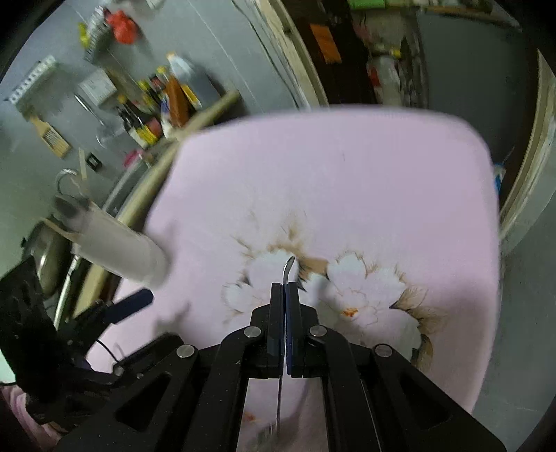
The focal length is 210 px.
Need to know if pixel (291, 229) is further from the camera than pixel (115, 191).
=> nope
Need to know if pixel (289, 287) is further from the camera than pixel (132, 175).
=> nope
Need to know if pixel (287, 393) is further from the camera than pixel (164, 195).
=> nope
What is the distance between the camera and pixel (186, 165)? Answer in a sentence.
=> Seen from the camera, pixel (186, 165) lies at a depth of 0.351 metres.
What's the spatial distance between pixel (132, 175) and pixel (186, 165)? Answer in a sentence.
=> Pixel (186, 165) lies at a distance from pixel (132, 175) of about 0.590 metres.
